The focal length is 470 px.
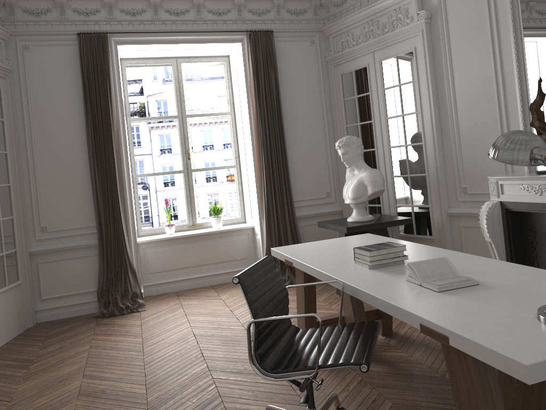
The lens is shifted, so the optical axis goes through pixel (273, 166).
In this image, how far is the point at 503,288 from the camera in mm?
2125

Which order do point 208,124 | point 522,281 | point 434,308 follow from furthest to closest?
point 208,124
point 522,281
point 434,308

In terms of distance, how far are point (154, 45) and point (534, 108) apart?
4.07 meters

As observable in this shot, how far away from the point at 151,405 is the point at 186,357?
744 millimetres

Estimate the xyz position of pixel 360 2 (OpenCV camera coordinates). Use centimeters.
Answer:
(105, -196, 562)

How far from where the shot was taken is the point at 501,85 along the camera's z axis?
13.9 ft

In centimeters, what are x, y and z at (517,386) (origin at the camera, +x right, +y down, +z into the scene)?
(101, 91, 194)

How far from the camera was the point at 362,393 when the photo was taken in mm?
2825

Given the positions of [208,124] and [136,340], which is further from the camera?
[208,124]

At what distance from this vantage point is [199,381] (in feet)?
10.6

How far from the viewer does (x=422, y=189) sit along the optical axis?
504 centimetres

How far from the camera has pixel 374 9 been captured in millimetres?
5326

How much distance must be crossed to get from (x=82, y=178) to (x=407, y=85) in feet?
12.3

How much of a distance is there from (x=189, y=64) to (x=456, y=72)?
584 cm

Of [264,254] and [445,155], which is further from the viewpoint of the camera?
[264,254]

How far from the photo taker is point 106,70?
5330 millimetres

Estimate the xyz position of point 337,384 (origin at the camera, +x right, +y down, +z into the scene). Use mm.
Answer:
(406, 1372, 2977)

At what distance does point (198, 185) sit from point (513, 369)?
808 centimetres

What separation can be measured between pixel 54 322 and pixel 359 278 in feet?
12.7

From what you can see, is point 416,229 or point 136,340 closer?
point 136,340

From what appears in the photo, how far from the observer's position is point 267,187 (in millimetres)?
5795

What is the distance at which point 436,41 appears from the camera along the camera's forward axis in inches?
189

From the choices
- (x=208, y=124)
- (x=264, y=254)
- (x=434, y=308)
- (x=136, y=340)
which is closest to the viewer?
(x=434, y=308)
